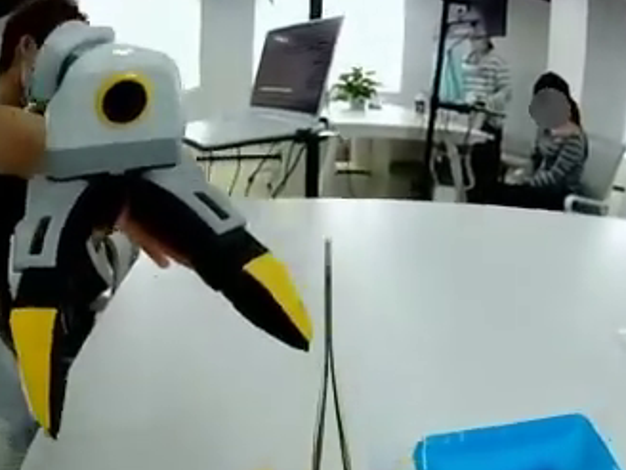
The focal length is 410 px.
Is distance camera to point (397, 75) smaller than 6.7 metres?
Yes
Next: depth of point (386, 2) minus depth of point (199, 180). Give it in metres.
Approximately 3.67 metres
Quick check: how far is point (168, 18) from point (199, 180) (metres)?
Approximately 4.75 metres
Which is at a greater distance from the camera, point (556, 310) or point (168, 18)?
Point (168, 18)
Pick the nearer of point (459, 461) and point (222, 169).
Point (459, 461)
